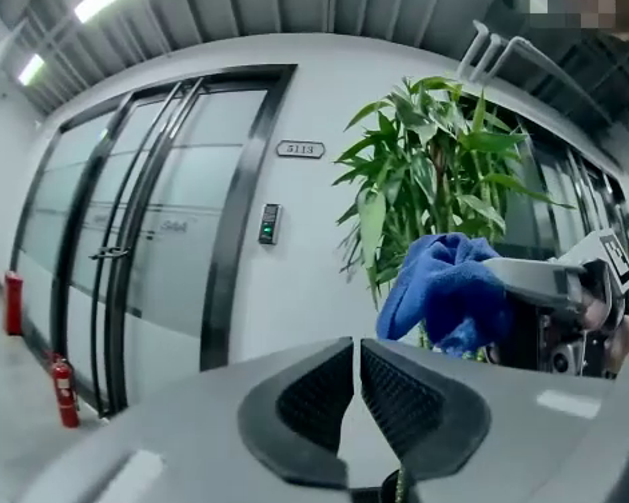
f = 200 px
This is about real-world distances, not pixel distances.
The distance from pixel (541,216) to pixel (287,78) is 204.5cm.
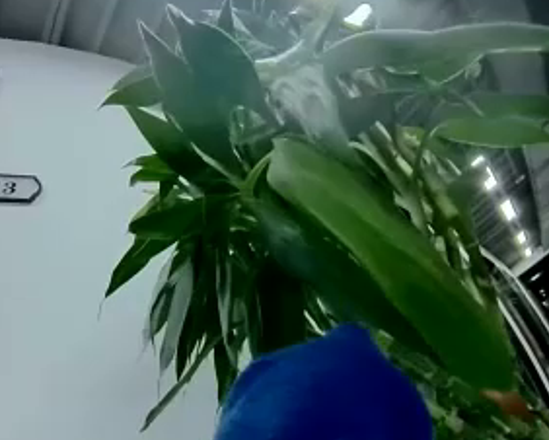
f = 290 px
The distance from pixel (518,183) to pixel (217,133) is 563.0cm.
